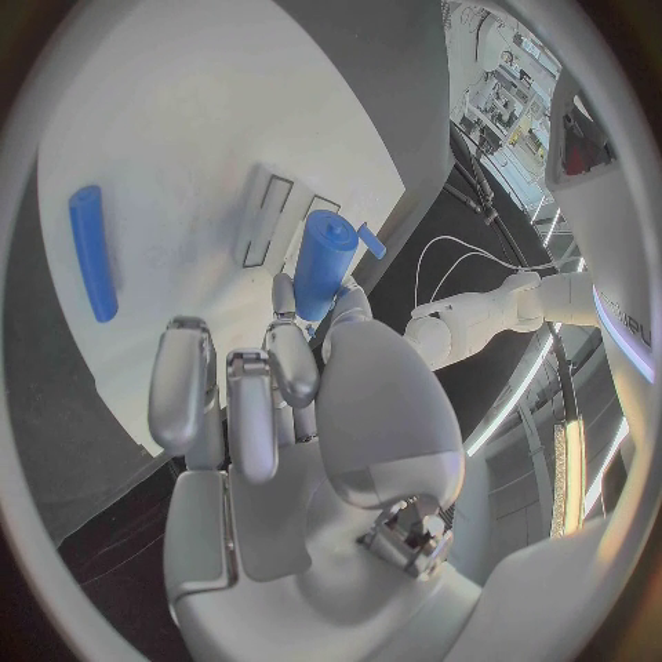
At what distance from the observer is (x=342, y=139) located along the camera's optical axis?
0.116 meters

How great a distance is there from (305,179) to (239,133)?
6.2 cm

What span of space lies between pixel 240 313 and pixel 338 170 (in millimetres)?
141

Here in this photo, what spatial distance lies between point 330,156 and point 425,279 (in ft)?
2.228

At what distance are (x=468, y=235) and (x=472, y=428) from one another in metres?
0.887

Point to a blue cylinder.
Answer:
(320, 264)

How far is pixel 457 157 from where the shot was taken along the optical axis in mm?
465

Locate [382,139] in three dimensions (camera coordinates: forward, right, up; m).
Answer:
(0.146, 0.058, 0.155)

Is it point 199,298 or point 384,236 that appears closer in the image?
point 199,298

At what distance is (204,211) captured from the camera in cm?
8.1

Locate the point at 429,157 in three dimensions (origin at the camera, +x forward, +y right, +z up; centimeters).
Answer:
(25.8, 19.4, 25.8)

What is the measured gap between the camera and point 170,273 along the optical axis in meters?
0.086

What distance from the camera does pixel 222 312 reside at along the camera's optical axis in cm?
15.1

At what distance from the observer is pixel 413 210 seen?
1.336ft

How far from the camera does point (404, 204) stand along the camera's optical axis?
32.7 cm

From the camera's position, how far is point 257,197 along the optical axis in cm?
10.2

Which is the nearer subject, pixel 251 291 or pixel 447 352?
pixel 251 291

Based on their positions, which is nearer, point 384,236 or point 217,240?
point 217,240
